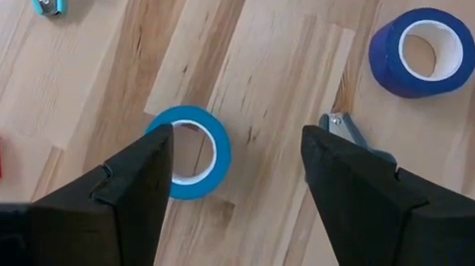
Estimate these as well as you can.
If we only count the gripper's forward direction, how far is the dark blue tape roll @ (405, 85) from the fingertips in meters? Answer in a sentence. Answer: Depth-wise, along the approach, the dark blue tape roll @ (405, 85) lies in front of the fingers by 0.111 m.
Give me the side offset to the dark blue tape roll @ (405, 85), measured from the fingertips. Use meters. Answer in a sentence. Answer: The side-to-side move that centers the gripper on the dark blue tape roll @ (405, 85) is 0.123 m right.
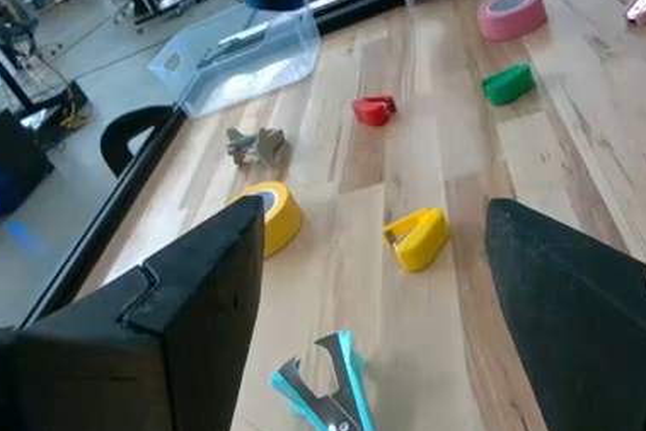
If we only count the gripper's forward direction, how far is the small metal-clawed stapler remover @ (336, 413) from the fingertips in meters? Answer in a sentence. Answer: Depth-wise, along the approach, the small metal-clawed stapler remover @ (336, 413) lies in front of the fingers by 0.098 m.
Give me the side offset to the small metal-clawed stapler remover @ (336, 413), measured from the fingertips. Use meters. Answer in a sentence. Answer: The side-to-side move that centers the gripper on the small metal-clawed stapler remover @ (336, 413) is 0.008 m left.
